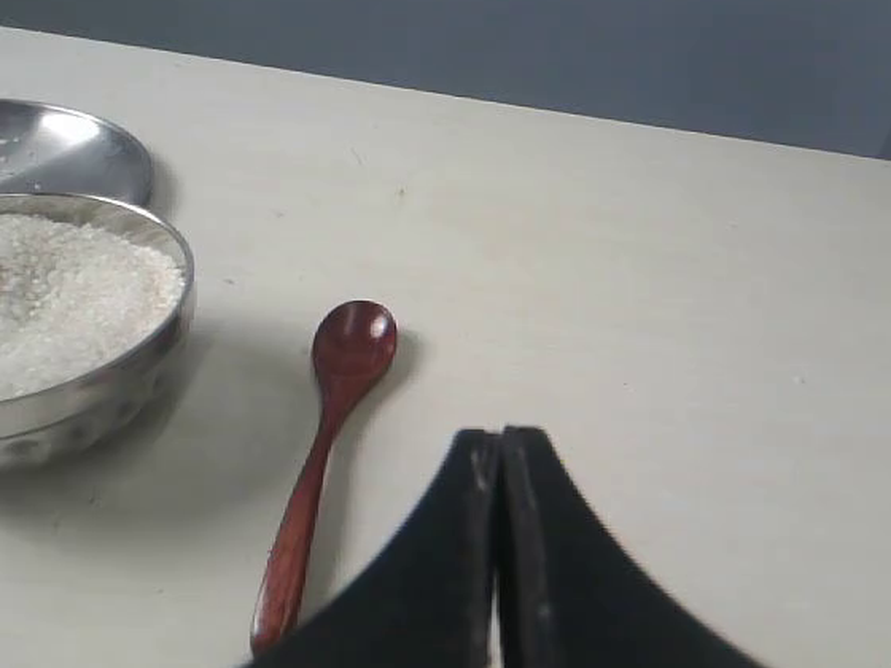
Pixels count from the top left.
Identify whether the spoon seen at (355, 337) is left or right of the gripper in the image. Left.
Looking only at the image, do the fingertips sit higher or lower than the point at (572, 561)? Higher.
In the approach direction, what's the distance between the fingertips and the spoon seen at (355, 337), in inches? 9.5in.
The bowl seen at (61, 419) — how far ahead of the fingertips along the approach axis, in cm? 13.7cm.
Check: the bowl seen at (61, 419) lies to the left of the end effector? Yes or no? Yes.
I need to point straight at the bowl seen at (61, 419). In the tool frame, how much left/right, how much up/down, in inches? Left 5.9in / down 2.7in.
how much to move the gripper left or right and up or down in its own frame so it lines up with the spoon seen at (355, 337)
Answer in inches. Left 2.7in / down 3.5in.
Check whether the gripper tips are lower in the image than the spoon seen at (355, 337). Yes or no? Yes.
